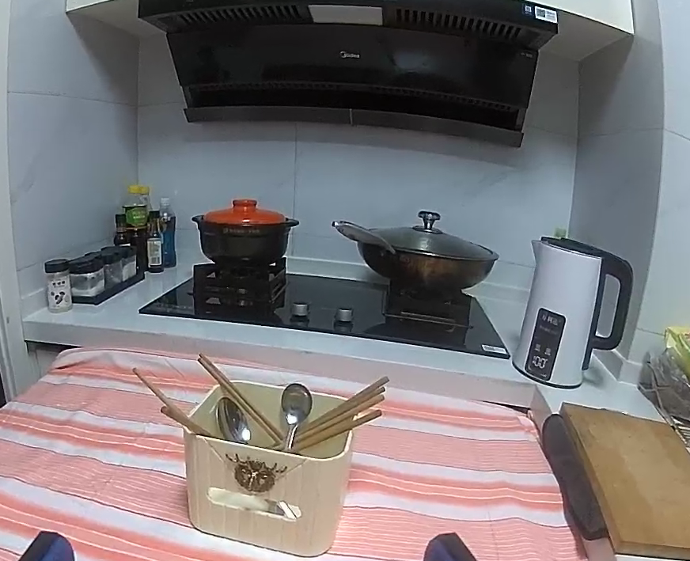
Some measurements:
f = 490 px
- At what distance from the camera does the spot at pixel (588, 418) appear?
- 62.8 cm
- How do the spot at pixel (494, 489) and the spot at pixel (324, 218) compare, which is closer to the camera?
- the spot at pixel (494, 489)
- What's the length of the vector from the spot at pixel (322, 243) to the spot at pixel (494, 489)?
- 91.7 cm
